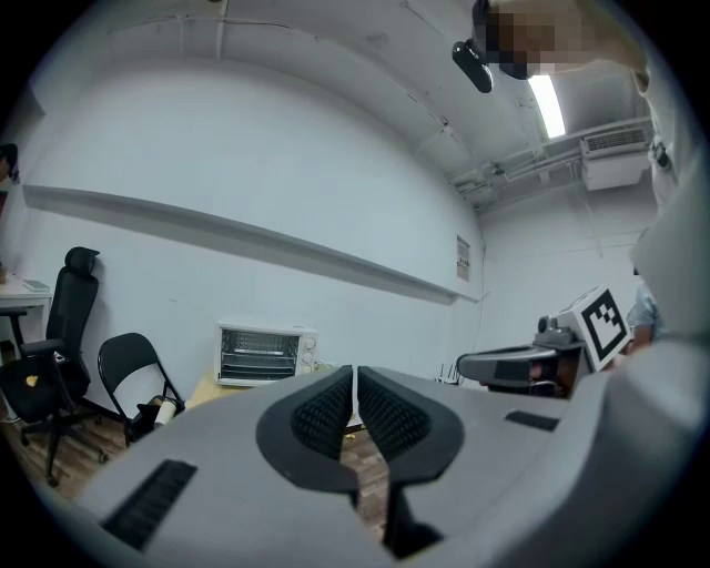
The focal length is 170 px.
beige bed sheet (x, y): no beige bed sheet in this image
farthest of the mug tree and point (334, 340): can't see any mug tree
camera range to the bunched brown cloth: can't see any bunched brown cloth
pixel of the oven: (263, 353)
